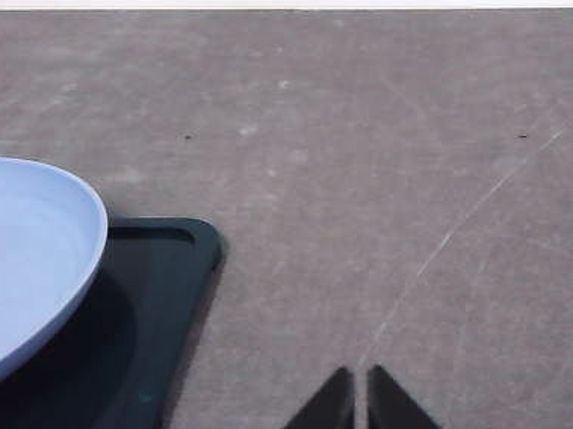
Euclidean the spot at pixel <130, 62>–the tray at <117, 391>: 38.3 centimetres.
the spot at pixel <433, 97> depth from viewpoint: 50.9 centimetres.
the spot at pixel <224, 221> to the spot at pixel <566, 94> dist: 28.8 centimetres.
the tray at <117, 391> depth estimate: 27.6 centimetres.
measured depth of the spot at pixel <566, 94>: 50.2 centimetres.
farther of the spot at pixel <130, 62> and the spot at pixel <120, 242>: The spot at pixel <130, 62>.
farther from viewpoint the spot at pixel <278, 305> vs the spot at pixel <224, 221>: The spot at pixel <224, 221>.
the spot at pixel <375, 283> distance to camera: 32.9 centimetres.
